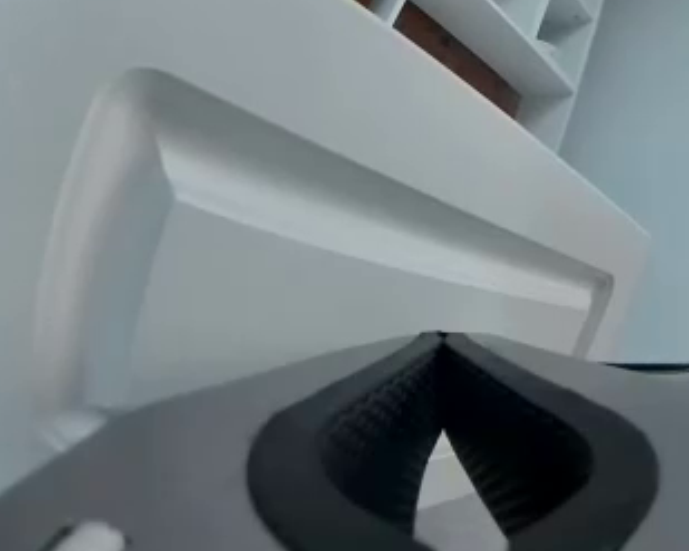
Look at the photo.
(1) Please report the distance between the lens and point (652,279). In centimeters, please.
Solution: The camera is 82.8 cm from point (652,279).
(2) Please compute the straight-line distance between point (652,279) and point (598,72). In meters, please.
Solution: I'd say 0.955 m.
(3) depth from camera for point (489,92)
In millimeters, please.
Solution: Somewhere near 1063 mm.
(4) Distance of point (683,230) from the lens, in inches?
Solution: Point (683,230) sits about 29.1 in away.
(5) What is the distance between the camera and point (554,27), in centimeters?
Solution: That's 87.4 cm.
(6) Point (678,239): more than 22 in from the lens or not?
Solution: yes
